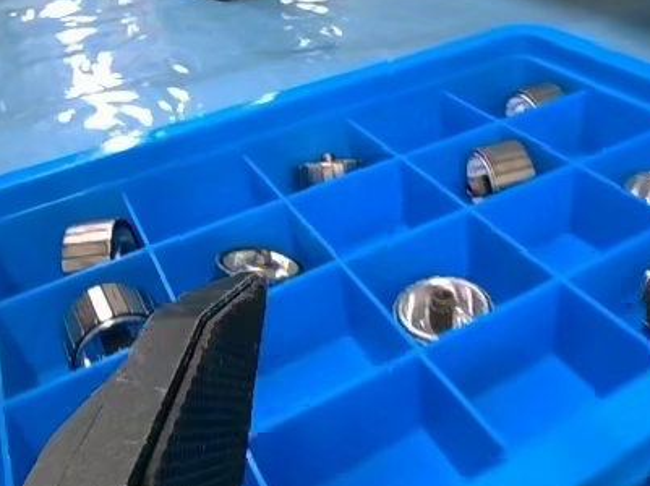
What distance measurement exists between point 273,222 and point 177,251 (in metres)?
0.039

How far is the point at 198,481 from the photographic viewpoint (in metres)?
0.072

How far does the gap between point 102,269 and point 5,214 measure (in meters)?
0.057

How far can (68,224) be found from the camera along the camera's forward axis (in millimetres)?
272

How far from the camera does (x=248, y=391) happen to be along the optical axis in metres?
0.093

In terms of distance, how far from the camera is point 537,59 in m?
0.333

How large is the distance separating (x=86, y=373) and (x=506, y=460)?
0.412 feet

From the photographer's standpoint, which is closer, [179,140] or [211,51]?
[179,140]

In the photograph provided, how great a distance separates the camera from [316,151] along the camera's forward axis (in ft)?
1.017

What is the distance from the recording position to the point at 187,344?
77 millimetres

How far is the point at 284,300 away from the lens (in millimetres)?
218

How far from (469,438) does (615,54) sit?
218 mm

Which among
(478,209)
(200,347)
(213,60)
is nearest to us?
(200,347)

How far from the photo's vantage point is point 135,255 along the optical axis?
239 mm

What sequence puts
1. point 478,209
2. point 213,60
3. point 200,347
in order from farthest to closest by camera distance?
point 213,60
point 478,209
point 200,347

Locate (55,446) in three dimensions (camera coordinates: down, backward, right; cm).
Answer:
(2.0, -6.5, -2.6)

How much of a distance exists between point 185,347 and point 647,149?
0.255 meters

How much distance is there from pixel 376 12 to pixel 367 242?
1.164 feet

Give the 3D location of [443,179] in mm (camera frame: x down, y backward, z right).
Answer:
(-29, -285, 53)

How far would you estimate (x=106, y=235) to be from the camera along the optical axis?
0.255m

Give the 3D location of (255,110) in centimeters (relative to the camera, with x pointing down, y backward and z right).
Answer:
(-6.0, -29.3, -3.2)

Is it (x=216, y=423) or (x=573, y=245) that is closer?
(x=216, y=423)

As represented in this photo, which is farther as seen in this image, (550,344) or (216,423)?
(550,344)
